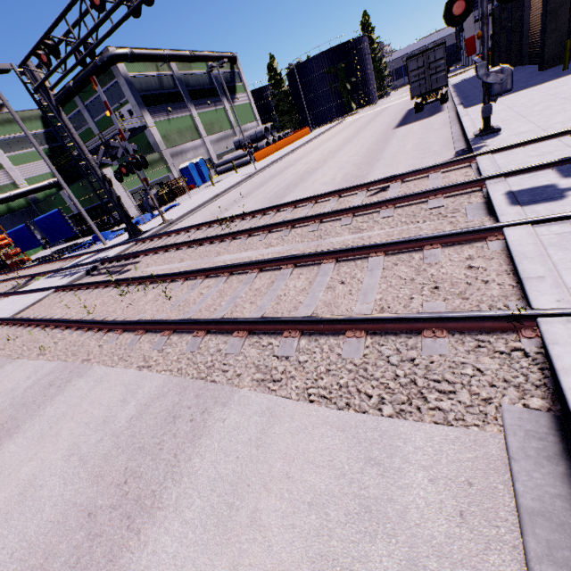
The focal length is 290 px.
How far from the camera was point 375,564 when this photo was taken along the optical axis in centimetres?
195

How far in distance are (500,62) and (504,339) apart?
125 ft

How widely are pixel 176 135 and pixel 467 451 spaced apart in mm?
41218

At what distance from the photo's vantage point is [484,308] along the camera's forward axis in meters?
3.31

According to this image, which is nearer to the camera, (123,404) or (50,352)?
(123,404)

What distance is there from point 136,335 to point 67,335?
2994 mm

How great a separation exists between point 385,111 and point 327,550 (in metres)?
42.7

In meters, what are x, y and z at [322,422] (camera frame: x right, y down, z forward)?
(0.39, 1.43, 2.97)

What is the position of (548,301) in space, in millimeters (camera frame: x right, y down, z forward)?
(2684, 159, 2916)

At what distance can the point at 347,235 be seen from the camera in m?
6.85

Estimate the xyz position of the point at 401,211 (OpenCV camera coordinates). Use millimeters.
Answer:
(2706, -1724, 6688)

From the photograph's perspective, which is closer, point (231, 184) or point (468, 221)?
point (468, 221)

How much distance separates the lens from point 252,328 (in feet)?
14.9

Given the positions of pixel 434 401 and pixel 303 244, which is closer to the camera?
pixel 434 401

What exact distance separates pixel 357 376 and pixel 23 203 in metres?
46.6

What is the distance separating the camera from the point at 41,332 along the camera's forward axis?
8.33 metres

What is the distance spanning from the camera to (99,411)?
4438mm

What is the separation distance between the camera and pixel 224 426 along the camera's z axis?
337 cm

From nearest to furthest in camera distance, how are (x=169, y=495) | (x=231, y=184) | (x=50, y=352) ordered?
(x=169, y=495)
(x=50, y=352)
(x=231, y=184)

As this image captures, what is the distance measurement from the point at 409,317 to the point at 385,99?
74.4m

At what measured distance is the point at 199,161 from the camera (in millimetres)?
35406

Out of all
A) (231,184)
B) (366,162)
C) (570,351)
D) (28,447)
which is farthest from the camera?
(231,184)

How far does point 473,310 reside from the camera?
10.0 feet
